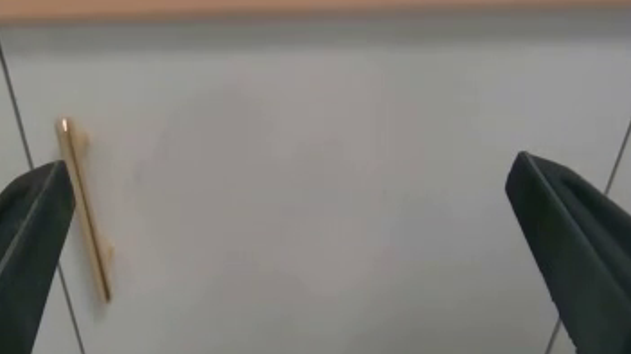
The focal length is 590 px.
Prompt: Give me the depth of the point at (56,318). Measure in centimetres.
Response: around 44.2 cm

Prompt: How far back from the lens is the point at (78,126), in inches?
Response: around 13.7 in

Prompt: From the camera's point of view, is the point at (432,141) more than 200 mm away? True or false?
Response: true

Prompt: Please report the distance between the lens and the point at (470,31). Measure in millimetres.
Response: around 343 mm

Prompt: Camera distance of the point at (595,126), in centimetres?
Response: around 39.1 cm

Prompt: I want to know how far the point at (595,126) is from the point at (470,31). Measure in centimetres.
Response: around 11.5 cm

